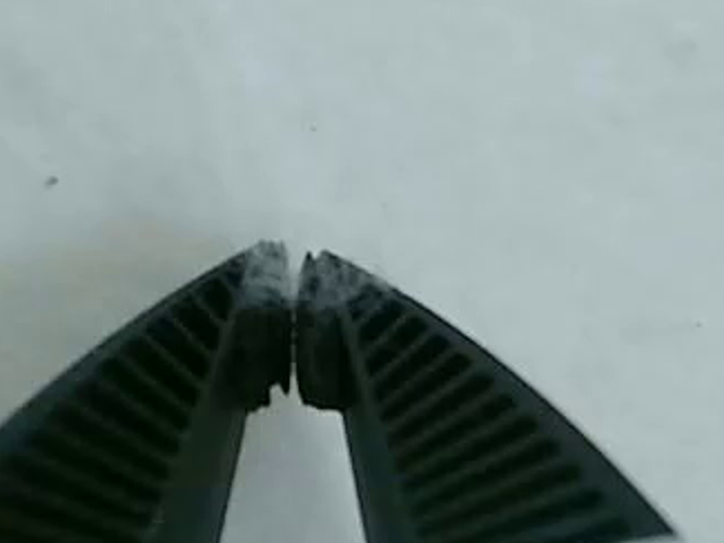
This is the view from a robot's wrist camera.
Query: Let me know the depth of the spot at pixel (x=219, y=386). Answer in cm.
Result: 11.4 cm
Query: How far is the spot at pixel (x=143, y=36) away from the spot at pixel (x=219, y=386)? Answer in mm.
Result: 68 mm
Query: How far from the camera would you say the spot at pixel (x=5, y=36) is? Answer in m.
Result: 0.153 m
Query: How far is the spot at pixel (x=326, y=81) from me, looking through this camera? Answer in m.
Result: 0.161 m
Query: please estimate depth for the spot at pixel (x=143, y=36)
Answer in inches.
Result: 6.2 in
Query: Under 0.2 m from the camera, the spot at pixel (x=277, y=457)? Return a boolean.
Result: True
